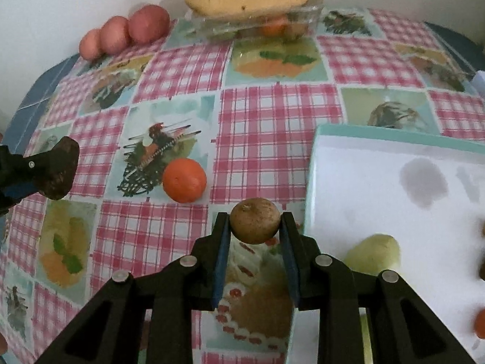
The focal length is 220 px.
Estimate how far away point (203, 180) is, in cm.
17.0
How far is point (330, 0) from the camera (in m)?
0.326
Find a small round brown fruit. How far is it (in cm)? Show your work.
Location: (254, 220)
Opposite edges: (229, 218), (279, 223)
Apparent size = sqrt((279 - 229)^2 + (223 - 218)^2) = 50 px
Physical size ≈ 2.5 cm
Depth = focal length * physical size / apparent size = 220 * 2.5 / 50 = 11.0 cm
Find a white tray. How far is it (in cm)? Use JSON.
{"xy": [418, 144], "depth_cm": 16.2}
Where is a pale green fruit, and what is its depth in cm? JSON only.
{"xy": [377, 252], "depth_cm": 11.2}
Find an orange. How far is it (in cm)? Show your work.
Location: (184, 180)
Opposite edges: (183, 157), (183, 203)
Apparent size = 203 - 157 = 46 px
Physical size ≈ 3.6 cm
Depth = focal length * physical size / apparent size = 220 * 3.6 / 46 = 17.2 cm
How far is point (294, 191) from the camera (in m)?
0.177
